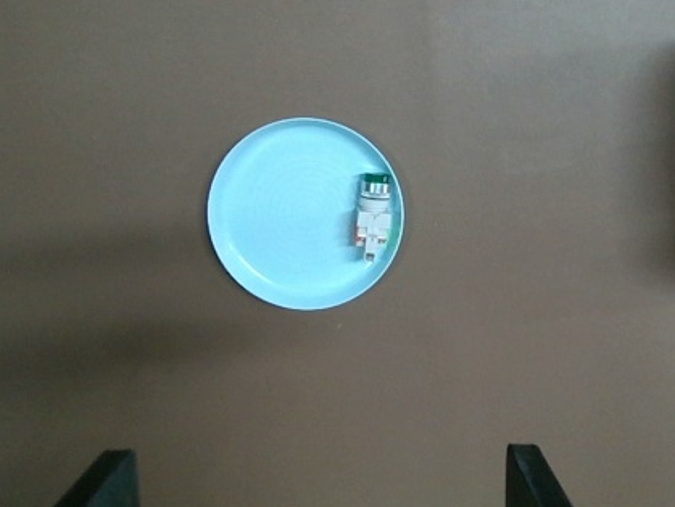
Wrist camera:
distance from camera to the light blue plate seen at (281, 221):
60.0cm
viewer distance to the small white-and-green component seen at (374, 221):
56.8cm
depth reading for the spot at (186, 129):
58.2cm
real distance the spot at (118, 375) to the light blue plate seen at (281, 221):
23.2cm
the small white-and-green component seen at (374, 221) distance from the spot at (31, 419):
41.1cm
